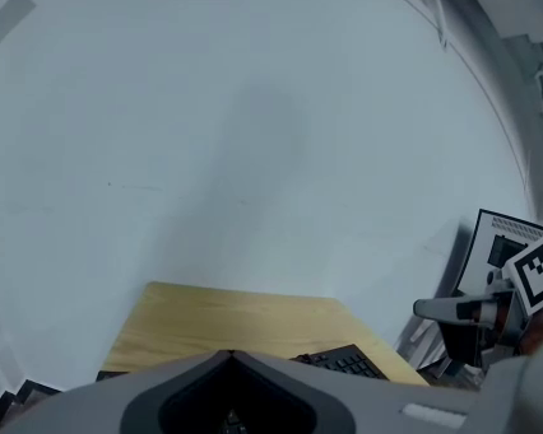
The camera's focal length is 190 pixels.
**How far into the scene is the point at (315, 108), counting from the camera?
A. 2.013 m
B. 0.466 m
C. 0.968 m**
B.

**How distant is the point at (189, 94) from the point at (233, 252)?
A. 0.253 m
B. 0.566 m
C. 0.379 m**
C.

**What's the camera depth reading for the point at (189, 94)?
A. 0.376 m
B. 0.227 m**
A.

**Tell me the distance between the camera and the point at (59, 329).
A. 0.435 m
B. 0.305 m**
B.

**Is the separation between the point at (181, 192) and the camera under 0.3 m?
A. Yes
B. No**
B.

**Estimate depth: the point at (57, 337).
A. 0.542 m
B. 0.969 m
C. 0.303 m
D. 1.731 m**
C.

**What's the z-distance of the point at (233, 252) from the camera?
A. 0.453 m
B. 0.860 m**
A.

